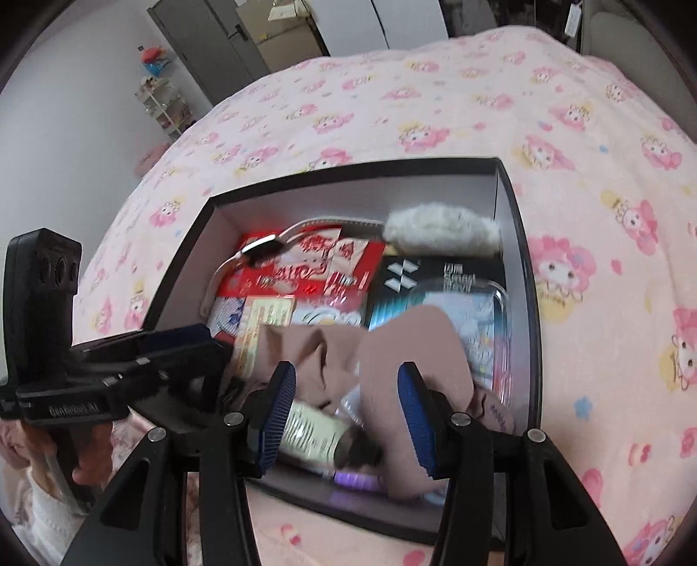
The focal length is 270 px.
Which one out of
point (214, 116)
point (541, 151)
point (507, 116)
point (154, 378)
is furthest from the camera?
point (214, 116)

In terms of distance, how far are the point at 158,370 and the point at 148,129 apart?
8.517 ft

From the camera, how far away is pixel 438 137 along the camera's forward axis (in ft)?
1.082

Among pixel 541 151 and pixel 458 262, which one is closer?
pixel 458 262

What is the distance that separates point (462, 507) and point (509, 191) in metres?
0.178

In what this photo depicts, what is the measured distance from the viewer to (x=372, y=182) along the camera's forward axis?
0.207 metres

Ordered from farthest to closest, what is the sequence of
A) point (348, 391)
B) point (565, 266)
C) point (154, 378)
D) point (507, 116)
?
1. point (507, 116)
2. point (565, 266)
3. point (348, 391)
4. point (154, 378)

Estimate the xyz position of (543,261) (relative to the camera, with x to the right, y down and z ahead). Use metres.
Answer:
(0.182, -0.033, 0.197)

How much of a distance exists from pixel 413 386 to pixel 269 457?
5.9cm

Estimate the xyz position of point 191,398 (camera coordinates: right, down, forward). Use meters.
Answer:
(-0.138, 0.090, 0.199)

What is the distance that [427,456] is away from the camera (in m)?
0.068

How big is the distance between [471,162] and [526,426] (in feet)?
0.578

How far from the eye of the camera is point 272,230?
290 millimetres

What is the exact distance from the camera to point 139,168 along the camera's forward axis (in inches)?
58.29

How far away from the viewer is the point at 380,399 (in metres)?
0.148

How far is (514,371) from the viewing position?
0.429 feet

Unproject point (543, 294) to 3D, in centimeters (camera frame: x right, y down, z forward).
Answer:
(17.0, -0.2, 18.4)

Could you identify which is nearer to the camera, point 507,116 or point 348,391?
point 348,391

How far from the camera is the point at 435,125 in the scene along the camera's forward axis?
34.7 cm

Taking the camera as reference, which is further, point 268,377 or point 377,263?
point 377,263

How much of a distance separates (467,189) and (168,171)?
0.715 meters

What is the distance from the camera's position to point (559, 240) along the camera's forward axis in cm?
19.7

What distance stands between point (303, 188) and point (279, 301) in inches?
4.17
